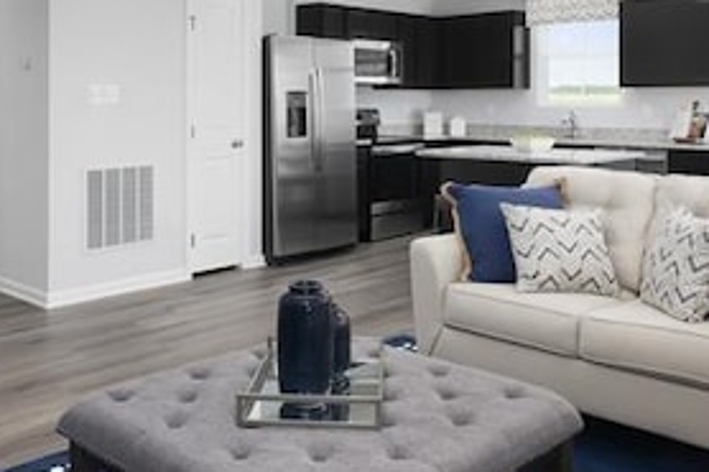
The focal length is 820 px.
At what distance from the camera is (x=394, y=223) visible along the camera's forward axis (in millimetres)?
7600

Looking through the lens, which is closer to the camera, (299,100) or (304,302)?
(304,302)

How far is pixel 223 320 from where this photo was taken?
15.6ft

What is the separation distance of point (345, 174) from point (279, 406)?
185 inches

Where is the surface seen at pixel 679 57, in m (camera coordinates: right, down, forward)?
(2.66, -1.47, 6.66)

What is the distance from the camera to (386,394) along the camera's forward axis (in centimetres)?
230

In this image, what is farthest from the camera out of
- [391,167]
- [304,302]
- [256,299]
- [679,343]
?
[391,167]

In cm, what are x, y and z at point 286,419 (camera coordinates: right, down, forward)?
(-17, 45, 211)

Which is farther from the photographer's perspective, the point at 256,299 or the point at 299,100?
the point at 299,100

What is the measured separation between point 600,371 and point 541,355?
23 centimetres

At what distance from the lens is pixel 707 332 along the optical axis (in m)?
2.83

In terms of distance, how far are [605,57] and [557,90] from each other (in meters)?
0.58

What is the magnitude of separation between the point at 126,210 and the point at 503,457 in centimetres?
380

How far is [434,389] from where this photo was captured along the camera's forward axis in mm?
2345

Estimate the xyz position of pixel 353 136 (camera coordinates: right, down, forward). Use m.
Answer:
(-0.01, -0.85, 6.81)

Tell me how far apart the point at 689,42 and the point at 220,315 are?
440 centimetres

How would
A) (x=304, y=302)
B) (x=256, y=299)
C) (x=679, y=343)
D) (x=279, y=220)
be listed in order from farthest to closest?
(x=279, y=220)
(x=256, y=299)
(x=679, y=343)
(x=304, y=302)

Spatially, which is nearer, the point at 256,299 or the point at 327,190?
the point at 256,299

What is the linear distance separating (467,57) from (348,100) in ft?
6.30

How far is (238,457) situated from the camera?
6.30 feet

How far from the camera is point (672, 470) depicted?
9.68ft

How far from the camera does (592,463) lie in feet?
9.82

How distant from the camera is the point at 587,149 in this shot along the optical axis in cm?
704
